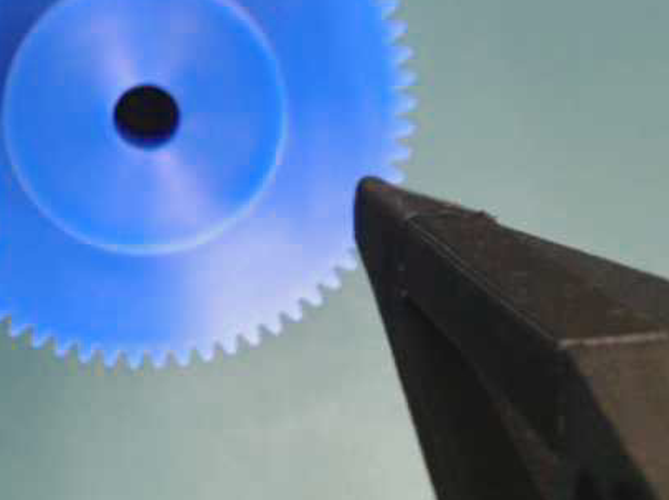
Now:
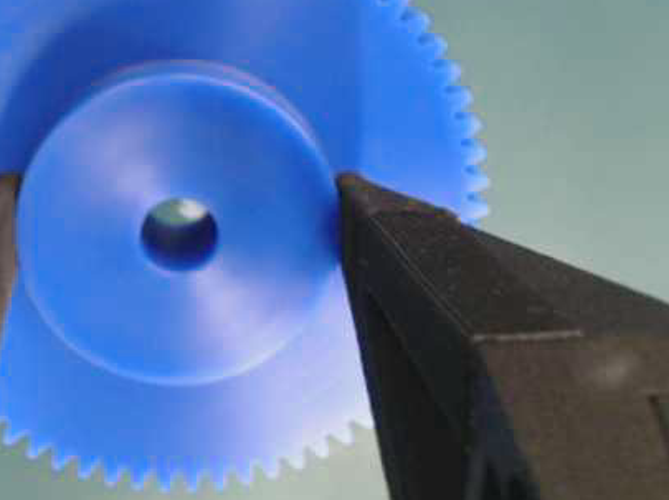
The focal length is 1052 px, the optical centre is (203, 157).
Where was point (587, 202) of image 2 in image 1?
[563, 98]
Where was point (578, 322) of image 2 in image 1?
on the gripper
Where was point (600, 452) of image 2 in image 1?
on the gripper
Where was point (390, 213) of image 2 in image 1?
on the gripper
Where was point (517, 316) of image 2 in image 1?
on the gripper
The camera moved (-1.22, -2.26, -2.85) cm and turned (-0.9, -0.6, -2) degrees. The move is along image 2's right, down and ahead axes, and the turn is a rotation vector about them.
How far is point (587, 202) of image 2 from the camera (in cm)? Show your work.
Match in image 1: (563, 98)
Lens distortion: small
Without the rotation = (563, 98) rotated by (0.9, 0.6, 2) degrees = (578, 94)
Shift in y = 94 - 202 = -108 px
Pixels from centre = 94 - 157 = -63 px
Depth = (focal length · move down - pixels from centre · move ahead) / shift = (1052 · (-2.26) - (-63) · (-2.85)) / (-108) = (-2377.52 - 179.55) / (-108) = -2557.07 / (-108) = 23.7 cm
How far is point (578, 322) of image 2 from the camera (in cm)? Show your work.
Match in image 1: it moves with the camera, so can't triangulate
Depth ≈ 10.0 cm
